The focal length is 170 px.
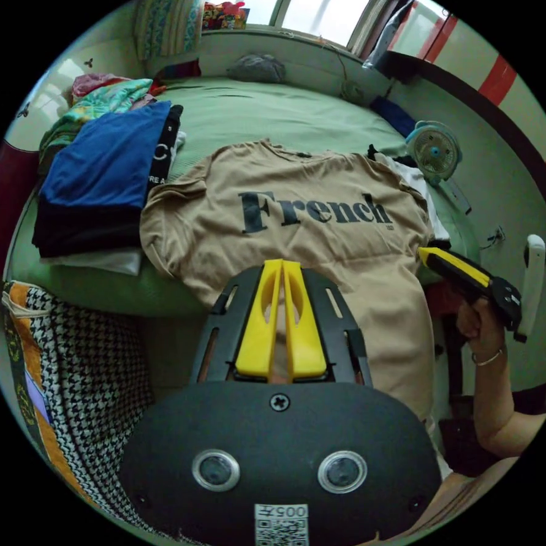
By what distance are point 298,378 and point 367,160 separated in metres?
0.62

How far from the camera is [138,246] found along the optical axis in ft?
0.81

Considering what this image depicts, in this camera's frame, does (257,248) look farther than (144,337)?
No

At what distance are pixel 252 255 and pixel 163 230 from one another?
0.547 feet

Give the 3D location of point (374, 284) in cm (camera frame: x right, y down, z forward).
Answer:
(20.4, 2.4, 30.8)

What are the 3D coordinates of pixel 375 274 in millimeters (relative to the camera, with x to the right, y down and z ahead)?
(221, 3, 332)

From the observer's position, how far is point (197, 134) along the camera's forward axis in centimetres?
37.4

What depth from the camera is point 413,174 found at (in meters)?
0.45

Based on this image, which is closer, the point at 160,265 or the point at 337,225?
the point at 160,265

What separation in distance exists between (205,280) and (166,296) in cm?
8.2

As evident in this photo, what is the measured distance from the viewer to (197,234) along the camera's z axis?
0.29 meters

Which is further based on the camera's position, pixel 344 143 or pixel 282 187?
pixel 344 143

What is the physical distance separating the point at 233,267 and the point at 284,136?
0.44 m

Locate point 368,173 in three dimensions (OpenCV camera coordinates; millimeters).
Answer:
(293, -311, 427)

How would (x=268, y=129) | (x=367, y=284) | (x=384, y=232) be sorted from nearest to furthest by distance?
(x=367, y=284) < (x=384, y=232) < (x=268, y=129)

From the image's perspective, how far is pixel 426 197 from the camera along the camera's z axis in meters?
0.42

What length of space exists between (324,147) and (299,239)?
0.39m

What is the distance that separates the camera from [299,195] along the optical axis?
1.169 feet

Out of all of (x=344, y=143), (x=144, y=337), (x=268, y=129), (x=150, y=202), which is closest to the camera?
(x=150, y=202)

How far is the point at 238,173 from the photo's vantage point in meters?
0.34

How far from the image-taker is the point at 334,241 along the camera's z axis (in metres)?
0.33

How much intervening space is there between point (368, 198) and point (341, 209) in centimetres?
12.2

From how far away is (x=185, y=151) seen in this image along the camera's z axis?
341mm
